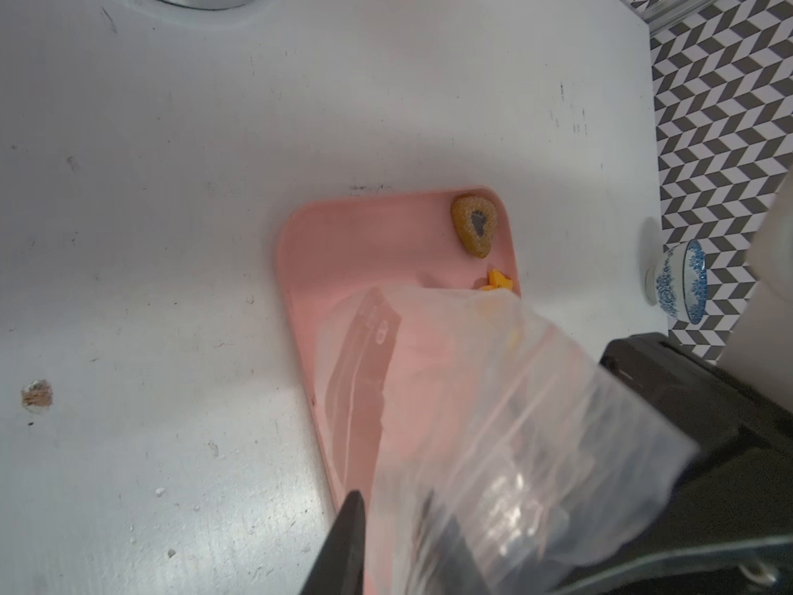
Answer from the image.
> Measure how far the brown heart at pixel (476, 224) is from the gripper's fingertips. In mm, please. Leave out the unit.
261
